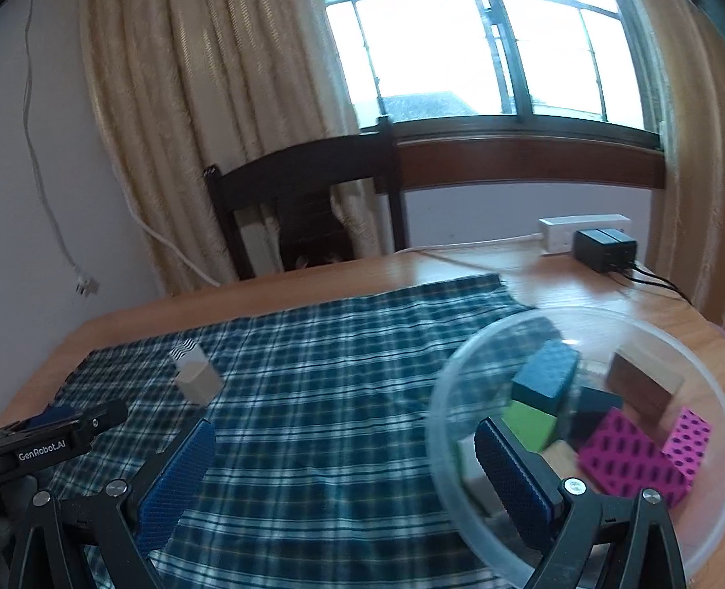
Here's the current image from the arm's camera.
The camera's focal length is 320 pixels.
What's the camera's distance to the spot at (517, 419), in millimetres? 150 mm
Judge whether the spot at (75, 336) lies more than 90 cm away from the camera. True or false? False
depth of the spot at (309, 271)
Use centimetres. 50.2 cm
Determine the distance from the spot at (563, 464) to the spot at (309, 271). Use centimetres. 44.4 cm
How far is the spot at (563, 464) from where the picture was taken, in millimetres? 116 mm
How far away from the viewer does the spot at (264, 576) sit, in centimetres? 11.3 cm
